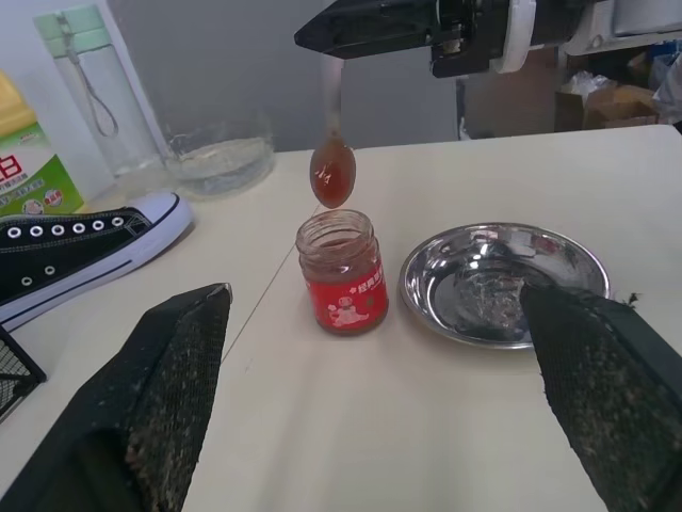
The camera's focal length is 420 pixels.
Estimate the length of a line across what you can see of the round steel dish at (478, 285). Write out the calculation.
Actual span ≈ 13.9 cm
Edge pixels: (400, 285), (609, 285)
Span in pixels = 609 - 400 = 209 px
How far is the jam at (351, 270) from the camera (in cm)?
29.3
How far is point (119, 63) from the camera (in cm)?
53.3
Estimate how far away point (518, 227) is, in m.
0.34
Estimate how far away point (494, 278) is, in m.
0.33
